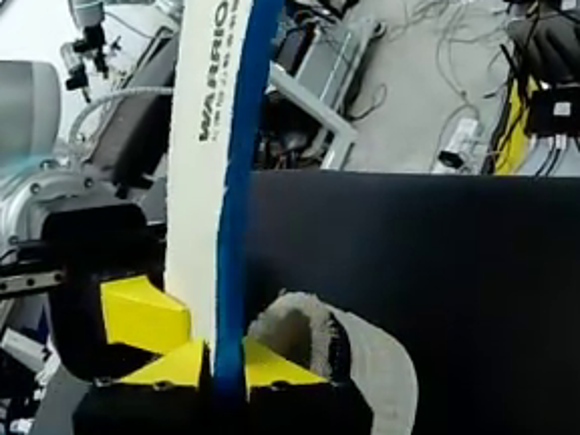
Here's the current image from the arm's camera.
- the insole seen at [226, 19] z-depth: 10 centimeters.
- nearer of the point at [208, 115] and the point at [293, 280]: The point at [208, 115].
- the point at [218, 97] depth (from camera): 10 centimeters.
- the point at [415, 351] observed depth: 17 centimeters.
- direct distance the point at [311, 280]–the insole seen at [226, 19]: 17 centimeters.
